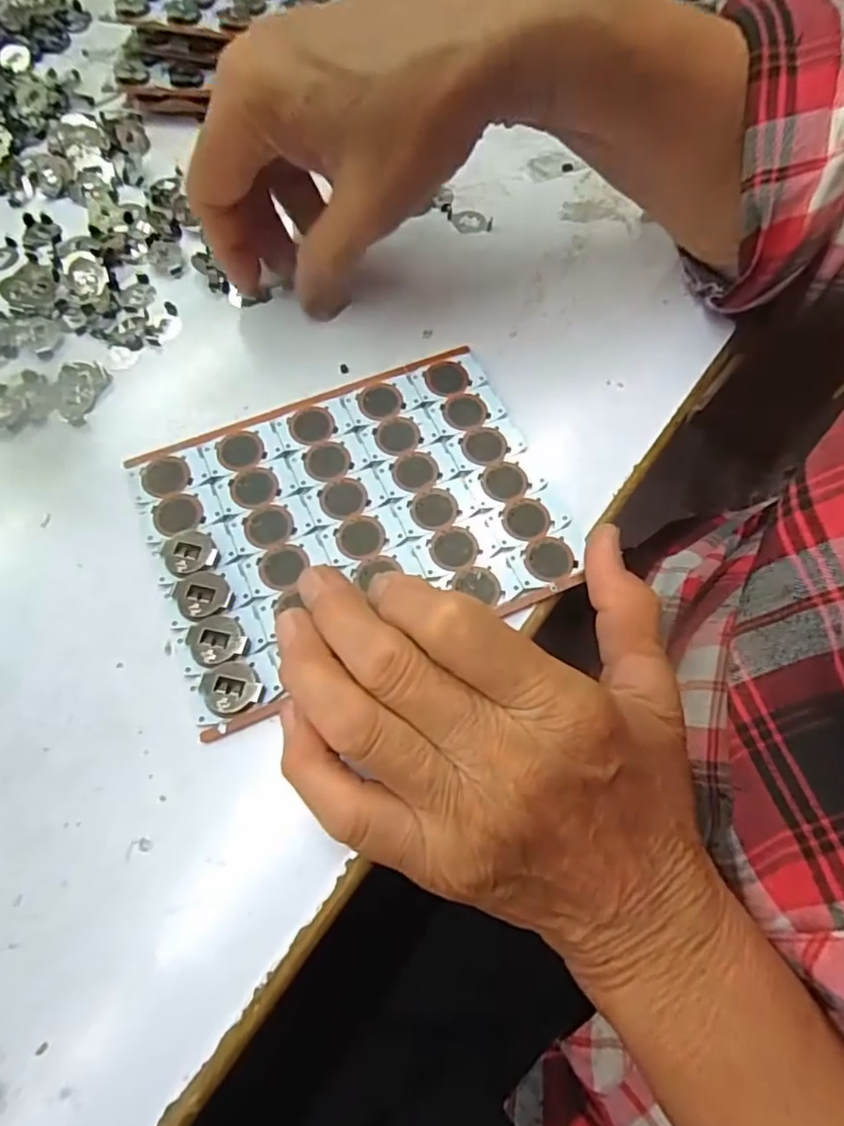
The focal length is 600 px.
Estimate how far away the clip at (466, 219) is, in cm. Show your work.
Edges: (446, 217), (492, 222)
Actual size ≈ 2.3 cm
Size in pixels = √((492 − 446)² + (222 − 217)²) = 46 px
Distance from the camera = focal length × actual size / size in pixels = 600 × 2.3 / 46 = 30.0 cm
